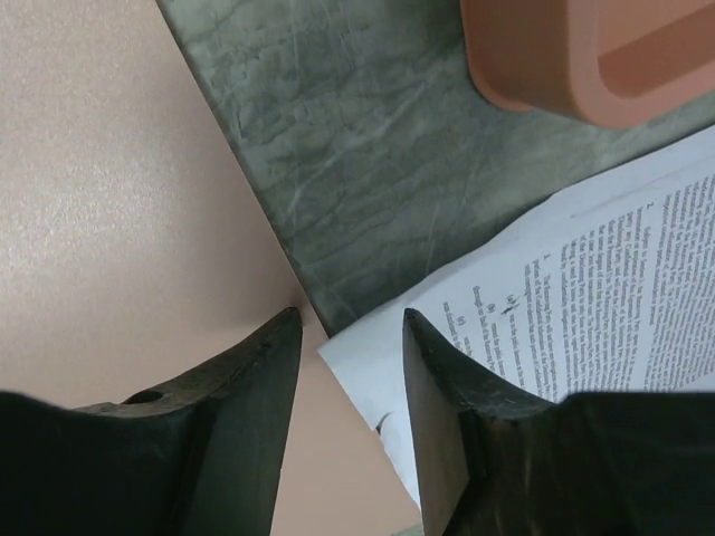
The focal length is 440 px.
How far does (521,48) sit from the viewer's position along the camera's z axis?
100mm

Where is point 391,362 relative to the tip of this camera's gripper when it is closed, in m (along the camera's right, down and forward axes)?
(0.016, 0.021, 0.031)

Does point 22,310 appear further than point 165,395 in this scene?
Yes

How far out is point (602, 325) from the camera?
0.210m

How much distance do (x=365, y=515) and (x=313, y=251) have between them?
0.185 meters

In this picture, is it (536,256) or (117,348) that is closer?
(117,348)

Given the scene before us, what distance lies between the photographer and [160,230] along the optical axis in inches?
4.85

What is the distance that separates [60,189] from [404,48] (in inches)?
3.75

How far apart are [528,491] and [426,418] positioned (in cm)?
4.9

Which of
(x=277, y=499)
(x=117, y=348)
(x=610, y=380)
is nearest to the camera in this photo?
(x=117, y=348)

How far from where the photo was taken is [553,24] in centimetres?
8.7

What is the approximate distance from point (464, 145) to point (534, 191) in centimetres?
3.6

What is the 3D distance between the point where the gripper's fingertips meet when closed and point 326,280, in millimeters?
16

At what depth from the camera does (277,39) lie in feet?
0.346

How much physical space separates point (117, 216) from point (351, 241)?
6.8 cm

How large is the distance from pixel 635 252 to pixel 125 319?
0.198 m

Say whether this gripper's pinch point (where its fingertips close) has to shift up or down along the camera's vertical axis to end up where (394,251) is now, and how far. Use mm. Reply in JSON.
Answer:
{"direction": "up", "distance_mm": 23}

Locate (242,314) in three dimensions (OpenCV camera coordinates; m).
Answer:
(-0.041, 0.016, 0.147)

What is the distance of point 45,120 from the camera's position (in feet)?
0.330

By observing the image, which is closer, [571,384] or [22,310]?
[22,310]

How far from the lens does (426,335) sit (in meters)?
0.115

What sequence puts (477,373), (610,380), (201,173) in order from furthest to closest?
1. (610,380)
2. (201,173)
3. (477,373)

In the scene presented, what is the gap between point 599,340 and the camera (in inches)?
8.51

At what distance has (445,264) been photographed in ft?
0.527

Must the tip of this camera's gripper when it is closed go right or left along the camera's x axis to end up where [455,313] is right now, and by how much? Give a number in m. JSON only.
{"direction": "right", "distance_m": 0.041}

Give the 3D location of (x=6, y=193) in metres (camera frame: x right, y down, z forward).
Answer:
(-0.089, -0.018, 0.107)

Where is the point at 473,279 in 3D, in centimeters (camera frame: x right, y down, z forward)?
(4.1, 0.5, 16.8)
